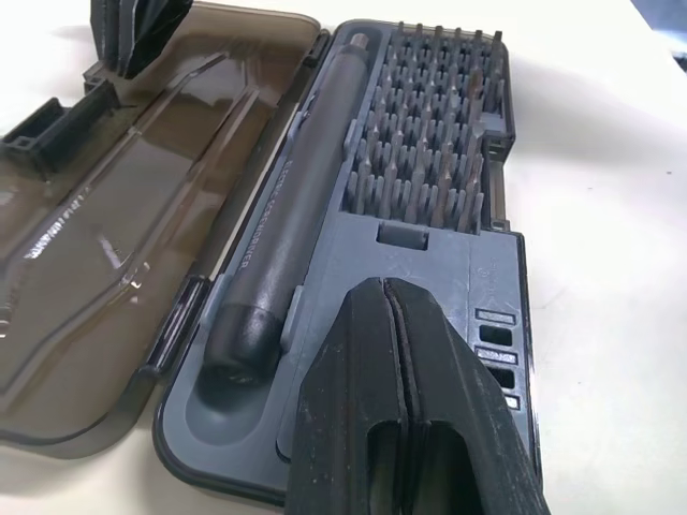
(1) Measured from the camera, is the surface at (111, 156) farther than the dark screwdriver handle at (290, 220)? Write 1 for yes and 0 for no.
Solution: 1
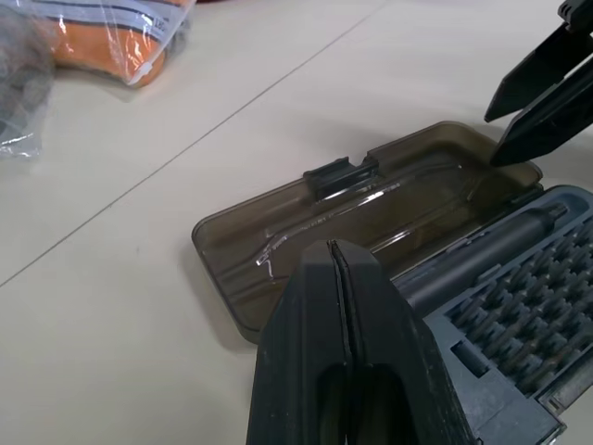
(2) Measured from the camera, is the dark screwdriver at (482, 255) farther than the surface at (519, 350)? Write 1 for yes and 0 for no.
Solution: 1
